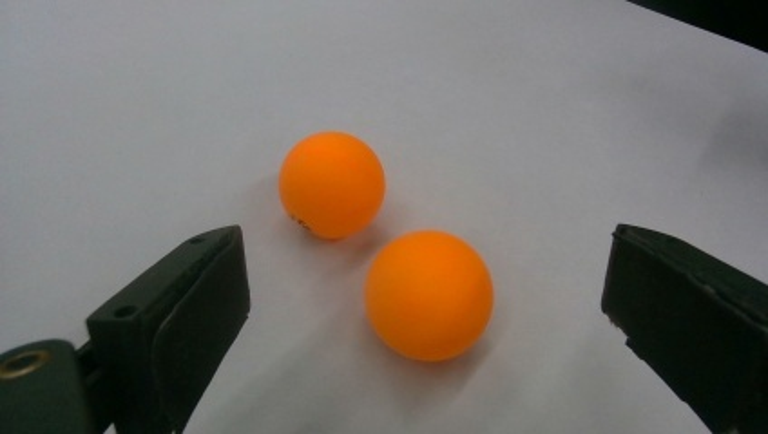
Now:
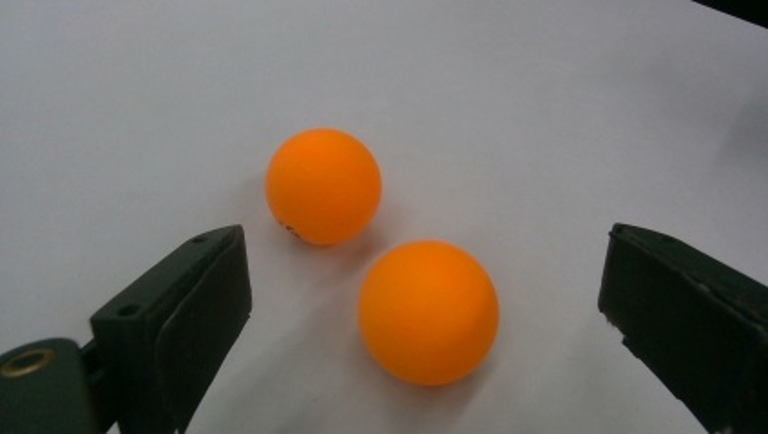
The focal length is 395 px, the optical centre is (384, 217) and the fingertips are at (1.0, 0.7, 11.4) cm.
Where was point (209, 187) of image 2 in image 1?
[223, 188]
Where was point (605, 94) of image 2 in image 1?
[596, 104]
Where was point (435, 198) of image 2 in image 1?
[436, 196]
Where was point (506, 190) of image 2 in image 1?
[502, 190]
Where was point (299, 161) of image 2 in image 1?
[310, 162]
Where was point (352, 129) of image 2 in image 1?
[359, 133]
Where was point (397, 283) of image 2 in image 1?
[401, 265]
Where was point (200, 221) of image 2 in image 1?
[215, 219]
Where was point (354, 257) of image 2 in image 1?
[360, 250]
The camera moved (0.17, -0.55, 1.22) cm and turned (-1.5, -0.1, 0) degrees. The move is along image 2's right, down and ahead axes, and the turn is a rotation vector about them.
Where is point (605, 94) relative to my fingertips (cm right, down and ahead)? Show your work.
Match in image 1: (596, 104)
Lens distortion: small
Corrected for the turn = (596, 104) rotated by (1.5, 0.1, 0) degrees = (599, 93)
Parallax in x = 599 - 605 = -6 px, too small to triangulate
Depth: about 24.6 cm
Right of the camera: about 14.0 cm
Down from the camera: about -7.7 cm
Offset = (right, down, depth) - fingertips = (14.0, -7.7, 24.6) - (1.0, 0.7, 11.4) = (13.0, -8.4, 13.2) cm
Between the fingers? no
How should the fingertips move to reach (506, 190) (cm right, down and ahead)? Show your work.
Match in image 1: (502, 190)
Lens distortion: small
Corrected for the turn = (502, 190) rotated by (1.5, 0.1, 0) degrees = (503, 180)
Parallax in y = 180 - 190 = -10 px
Pixels from centre = 180 - 217 = -37 px
Depth = (focal length * move down - pixels from centre * move ahead) / parallax = (395 * (-0.55) - (-37) * 1.22) / (-10) = (-217.25 - (-45.14)) / (-10) = -172.11 / (-10) = 17.2 cm
Right of the camera = (x - centre x) * depth / focal length = (506 - 384) * 17.2 / 395 = 5.3 cm
Down from the camera = (y - centre y) * depth / focal length = (190 - 217) * 17.2 / 395 = -1.2 cm
Offset = (right, down, depth) - fingertips = (5.3, -1.2, 17.2) - (1.0, 0.7, 11.4) = (4.3, -1.9, 5.8) cm
Between the fingers? no
